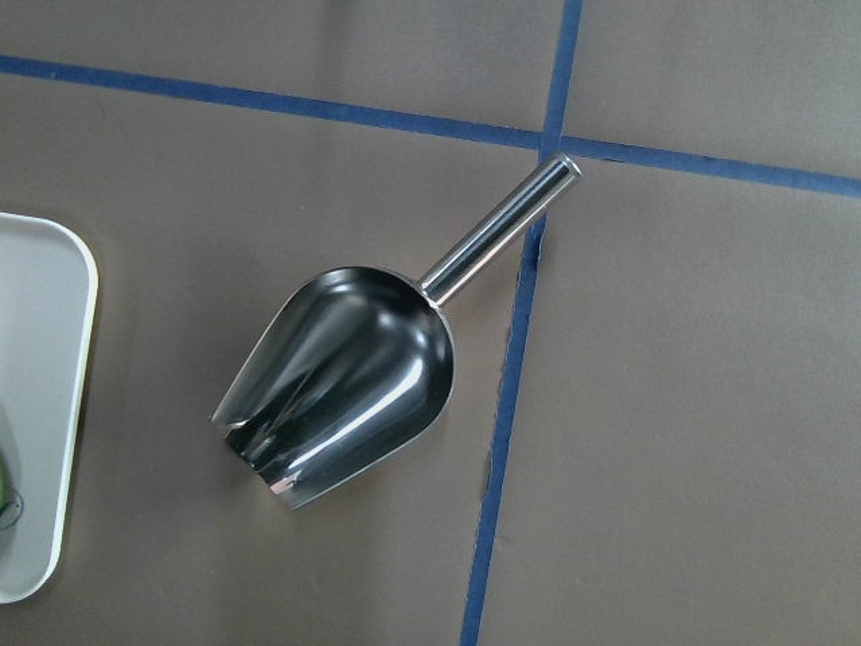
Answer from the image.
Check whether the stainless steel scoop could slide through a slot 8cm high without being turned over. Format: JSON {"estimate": true}
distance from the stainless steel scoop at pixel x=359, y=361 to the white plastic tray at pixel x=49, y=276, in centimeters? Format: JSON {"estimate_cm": 19.2}
